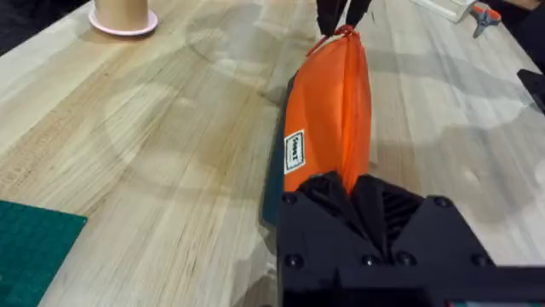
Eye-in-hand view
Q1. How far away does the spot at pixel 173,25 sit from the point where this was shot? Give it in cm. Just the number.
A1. 42.6

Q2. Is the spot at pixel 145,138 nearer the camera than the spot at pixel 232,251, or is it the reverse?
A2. spot at pixel 232,251

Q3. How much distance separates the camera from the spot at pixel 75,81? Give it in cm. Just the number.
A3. 31.4

